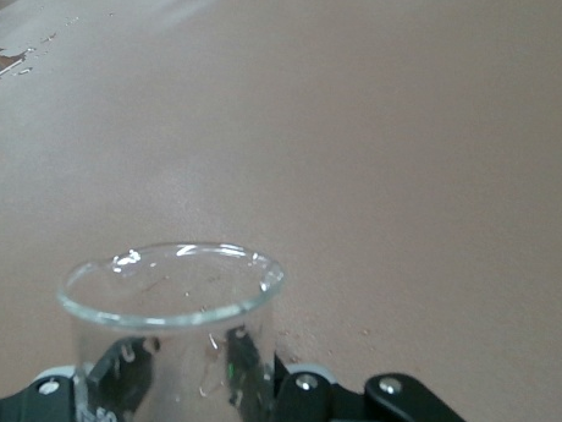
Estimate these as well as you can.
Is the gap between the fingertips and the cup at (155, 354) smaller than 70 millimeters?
Yes.

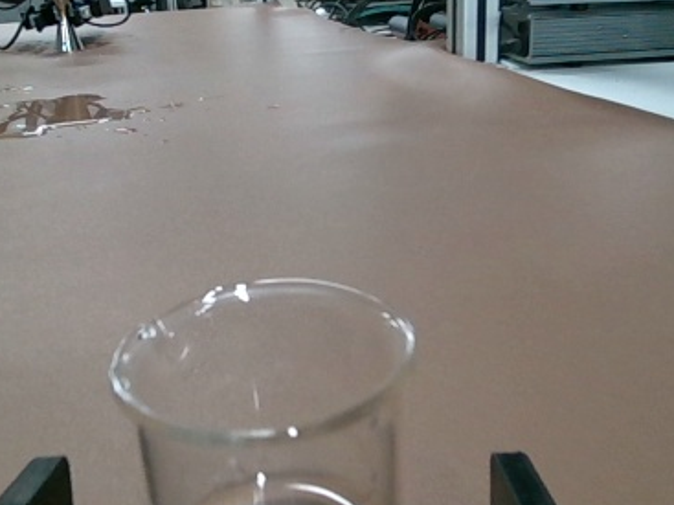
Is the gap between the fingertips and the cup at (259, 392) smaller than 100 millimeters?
Yes.

